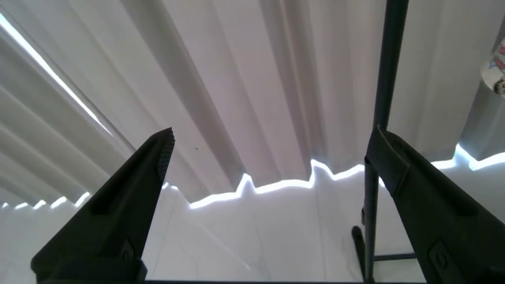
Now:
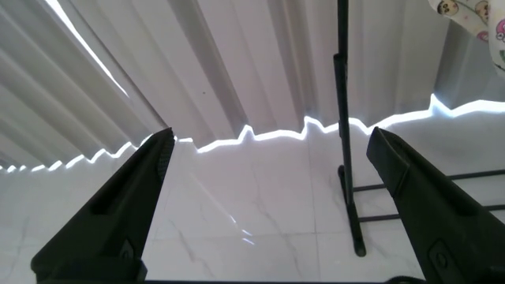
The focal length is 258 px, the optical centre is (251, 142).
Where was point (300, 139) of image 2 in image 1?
[307, 187]
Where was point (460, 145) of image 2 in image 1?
[494, 208]
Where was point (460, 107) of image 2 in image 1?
[488, 158]
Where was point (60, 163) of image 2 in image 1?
[44, 203]
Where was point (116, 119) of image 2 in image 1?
[102, 163]
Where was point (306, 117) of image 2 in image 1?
[313, 161]
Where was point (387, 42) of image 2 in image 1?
[410, 93]
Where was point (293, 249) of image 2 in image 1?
out of view
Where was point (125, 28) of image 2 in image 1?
[106, 79]
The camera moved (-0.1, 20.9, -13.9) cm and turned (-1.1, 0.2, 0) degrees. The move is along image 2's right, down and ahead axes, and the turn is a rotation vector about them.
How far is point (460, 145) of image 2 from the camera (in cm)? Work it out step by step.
Match in image 1: (494, 208)
Lens distortion: small
Corrected for the turn = (494, 208) rotated by (1.1, -0.2, 0) degrees = (491, 203)
Parallax in y = 203 - 145 = 58 px
Pixels from centre = 203 - 142 = 61 px
Depth = (focal length * move down - pixels from centre * move ahead) / parallax = (258 * 20.9 - 61 * (-13.9)) / 58 = (5392.2 - (-847.9)) / 58 = 6240.1 / 58 = 107.6 cm
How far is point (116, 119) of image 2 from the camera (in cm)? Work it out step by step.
Match in image 1: (102, 163)
Lens distortion: small
Corrected for the turn = (102, 163) rotated by (1.1, -0.2, 0) degrees = (101, 158)
Parallax in y = 158 - 119 = 39 px
Pixels from centre = 158 - 142 = 16 px
Depth = (focal length * move down - pixels from centre * move ahead) / parallax = (258 * 20.9 - 16 * (-13.9)) / 39 = (5392.2 - (-222.4)) / 39 = 5614.6 / 39 = 144.0 cm
